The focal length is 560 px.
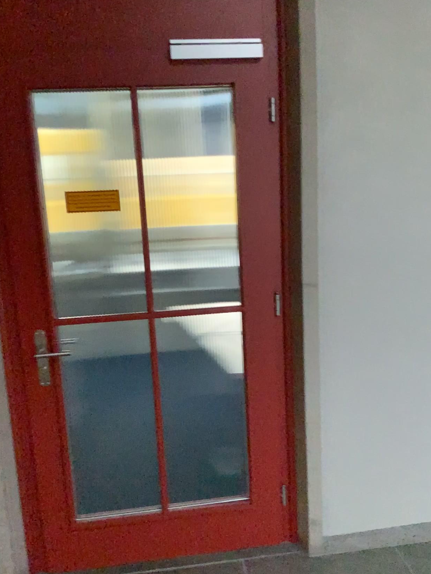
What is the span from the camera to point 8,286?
7.08 feet

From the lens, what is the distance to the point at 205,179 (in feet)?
7.19

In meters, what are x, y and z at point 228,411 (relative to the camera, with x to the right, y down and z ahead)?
(0.06, 0.53, 2.34)

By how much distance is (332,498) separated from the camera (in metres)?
2.43

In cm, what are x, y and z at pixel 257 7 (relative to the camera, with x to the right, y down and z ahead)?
(16, -106, 212)

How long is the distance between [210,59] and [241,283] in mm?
876

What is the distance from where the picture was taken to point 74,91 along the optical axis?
2.05 meters

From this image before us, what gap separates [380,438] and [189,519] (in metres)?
0.90

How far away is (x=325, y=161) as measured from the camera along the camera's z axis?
7.12 feet

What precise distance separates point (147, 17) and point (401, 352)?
65.8 inches

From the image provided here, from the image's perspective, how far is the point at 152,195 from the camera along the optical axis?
2.17m

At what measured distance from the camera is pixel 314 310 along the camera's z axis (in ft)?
7.38

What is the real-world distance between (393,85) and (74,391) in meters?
1.74

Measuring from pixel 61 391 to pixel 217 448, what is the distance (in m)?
0.70

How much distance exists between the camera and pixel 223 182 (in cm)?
219

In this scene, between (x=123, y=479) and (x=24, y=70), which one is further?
(x=123, y=479)

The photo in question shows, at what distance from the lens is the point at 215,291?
2.26m

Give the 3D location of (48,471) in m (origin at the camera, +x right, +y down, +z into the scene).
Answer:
(-0.69, 0.77, 2.30)

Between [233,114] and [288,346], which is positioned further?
[288,346]

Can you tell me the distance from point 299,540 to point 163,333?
1.11 meters

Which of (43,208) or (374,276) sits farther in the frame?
(374,276)
